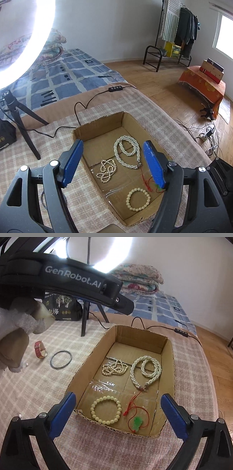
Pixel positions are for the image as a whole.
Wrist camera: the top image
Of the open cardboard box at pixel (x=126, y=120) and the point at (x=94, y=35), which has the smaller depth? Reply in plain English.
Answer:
Of the open cardboard box at pixel (x=126, y=120) and the point at (x=94, y=35), the one in front from the camera's view is the open cardboard box at pixel (x=126, y=120).
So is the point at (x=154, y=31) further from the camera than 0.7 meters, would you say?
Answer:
Yes.
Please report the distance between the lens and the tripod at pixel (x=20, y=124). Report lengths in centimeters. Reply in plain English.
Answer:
Measured from the camera, the tripod at pixel (x=20, y=124) is 20.0 centimeters away.
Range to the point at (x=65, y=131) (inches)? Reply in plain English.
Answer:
The camera is separated from the point at (x=65, y=131) by 12.6 inches.
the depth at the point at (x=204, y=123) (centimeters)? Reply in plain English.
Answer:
From where the picture was taken, the point at (x=204, y=123) is about 90.1 centimeters away.
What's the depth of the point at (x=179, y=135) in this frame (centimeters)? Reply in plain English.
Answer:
The point at (x=179, y=135) lies at roughly 34.4 centimeters from the camera.
